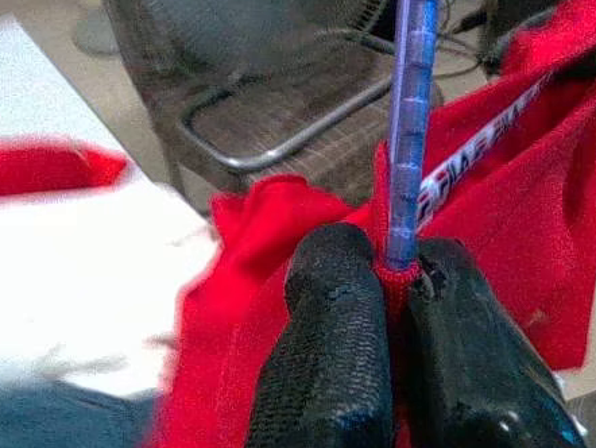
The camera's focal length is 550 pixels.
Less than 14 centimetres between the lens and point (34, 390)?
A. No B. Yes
A.
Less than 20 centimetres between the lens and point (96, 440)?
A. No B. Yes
A.
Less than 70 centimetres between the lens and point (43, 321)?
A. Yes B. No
A.
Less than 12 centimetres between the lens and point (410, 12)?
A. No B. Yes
B.
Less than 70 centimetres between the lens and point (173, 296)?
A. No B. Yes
B.
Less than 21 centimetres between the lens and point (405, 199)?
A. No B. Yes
B.
